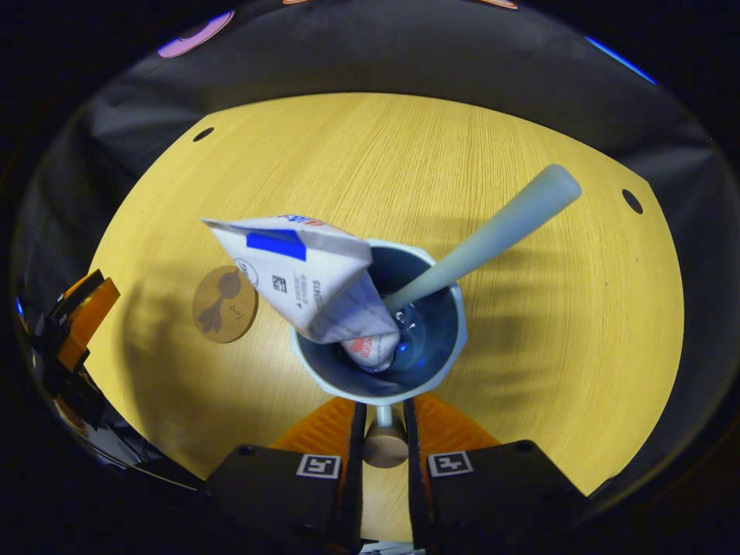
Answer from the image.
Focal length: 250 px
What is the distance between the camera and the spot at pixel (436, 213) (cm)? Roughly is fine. It's 22 cm away.
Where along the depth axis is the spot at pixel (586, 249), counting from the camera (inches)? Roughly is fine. It's 8 in away.
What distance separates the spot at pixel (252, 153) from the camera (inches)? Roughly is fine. I'd say 11 in.
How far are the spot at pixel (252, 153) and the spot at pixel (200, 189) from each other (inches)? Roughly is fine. I get 4 in.
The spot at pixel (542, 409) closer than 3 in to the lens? no
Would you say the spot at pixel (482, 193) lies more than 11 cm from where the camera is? yes
